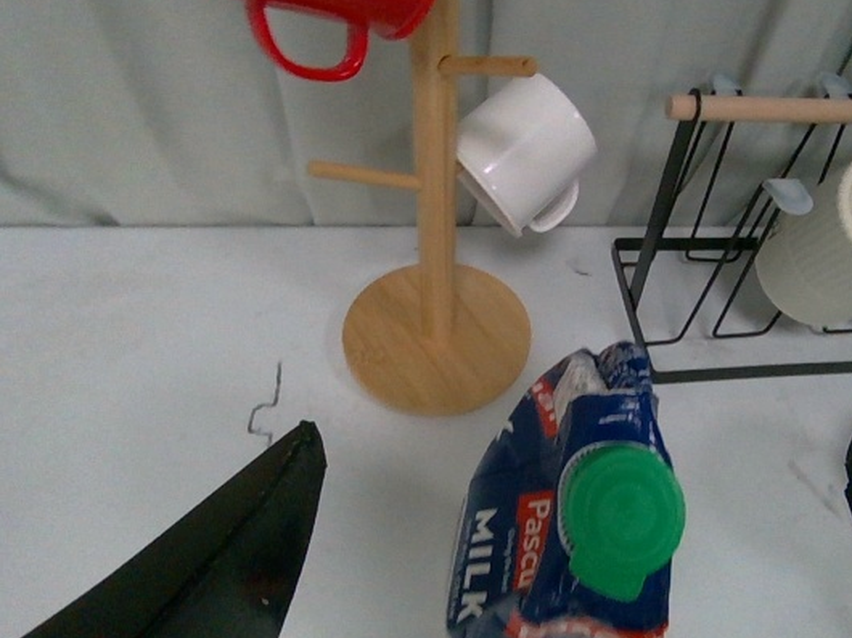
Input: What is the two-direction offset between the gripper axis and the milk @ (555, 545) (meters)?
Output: It's 0.001 meters right and 0.063 meters down.
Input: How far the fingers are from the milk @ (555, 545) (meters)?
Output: 0.069 meters, roughly.
